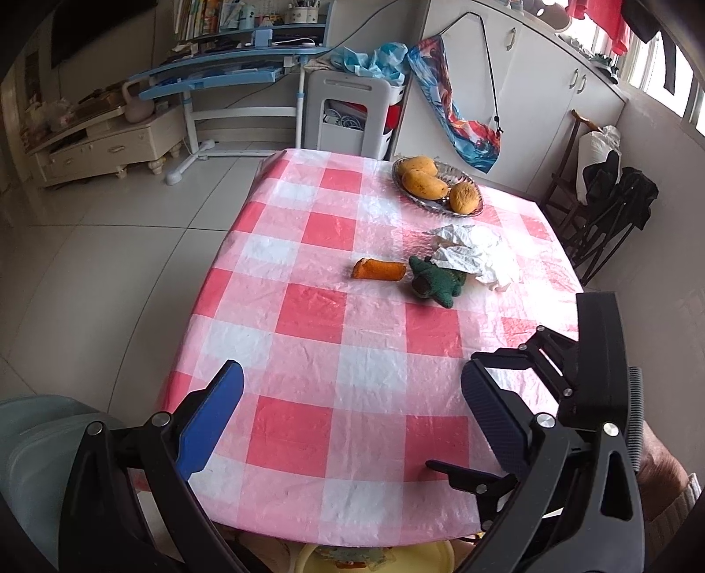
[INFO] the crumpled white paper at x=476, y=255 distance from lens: 24 cm.
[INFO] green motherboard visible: No.
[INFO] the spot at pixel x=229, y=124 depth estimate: 120 cm.
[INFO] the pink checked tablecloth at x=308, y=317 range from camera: 23 cm.
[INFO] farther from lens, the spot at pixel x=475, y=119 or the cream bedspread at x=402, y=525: No cream bedspread visible.
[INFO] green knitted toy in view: Yes.
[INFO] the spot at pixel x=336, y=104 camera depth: 97 cm.
